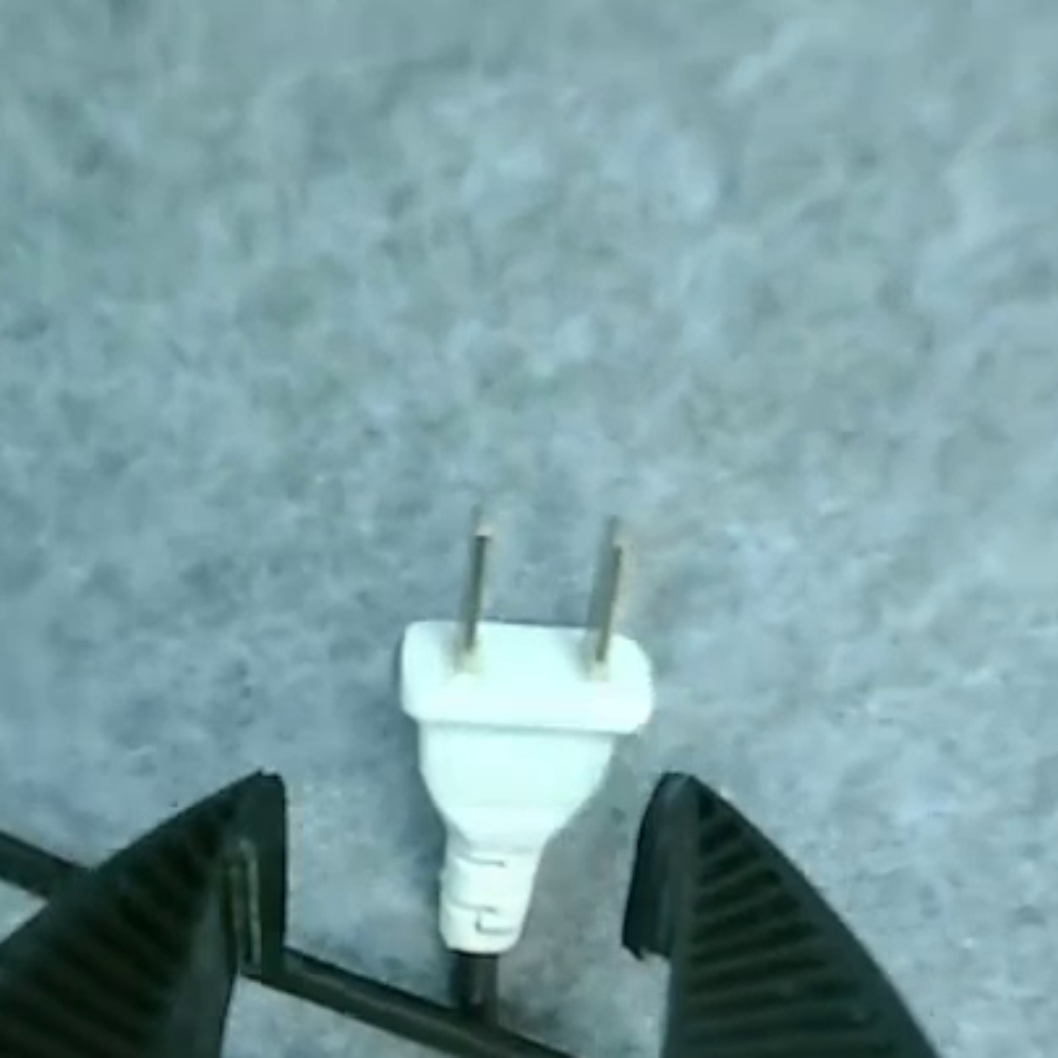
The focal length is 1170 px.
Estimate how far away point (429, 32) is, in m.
0.097
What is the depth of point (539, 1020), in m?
0.150
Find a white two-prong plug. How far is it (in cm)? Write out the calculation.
Location: (521, 709)
Opposite edges: (420, 746), (652, 707)
Span in pixels = √((652 − 420)² + (746 − 707)²) = 235 px
Physical span ≈ 2.3 cm
Depth = focal length × physical span / span in pixels = 1170 × 2.3 / 235 = 11.5 cm
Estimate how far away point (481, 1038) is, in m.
0.141
